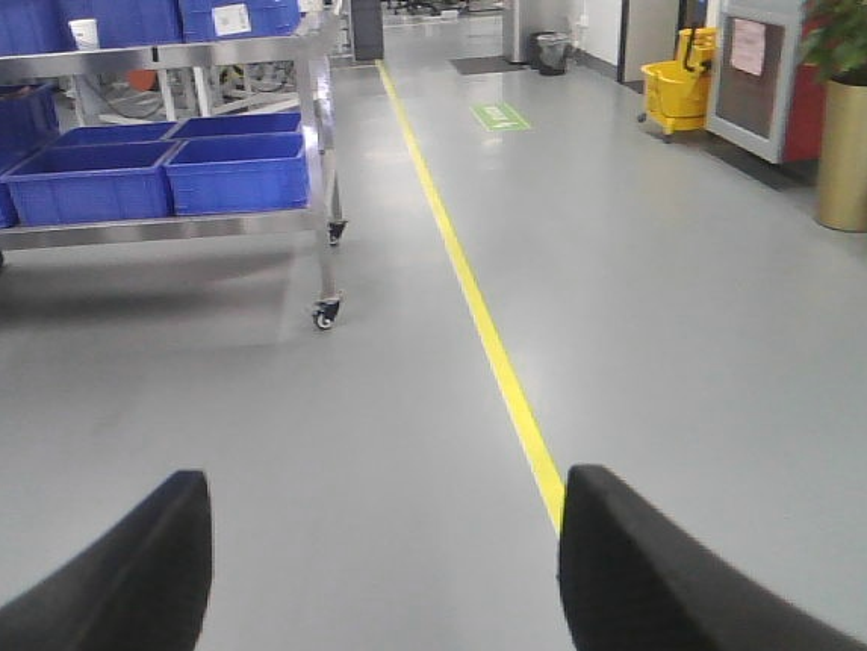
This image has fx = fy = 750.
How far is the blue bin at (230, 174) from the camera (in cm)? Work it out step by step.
Actual span ~ 39.8 cm
Edges: (170, 178), (306, 170)
Span in the image = sqrt((306 - 170)**2 + (178 - 170)**2) = 136 px
Depth = focal length * actual span / span in the image = 750 * 39.8 / 136 = 219.5 cm
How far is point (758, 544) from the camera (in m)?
1.302
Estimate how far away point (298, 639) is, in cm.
133.7
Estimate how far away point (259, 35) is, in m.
2.047
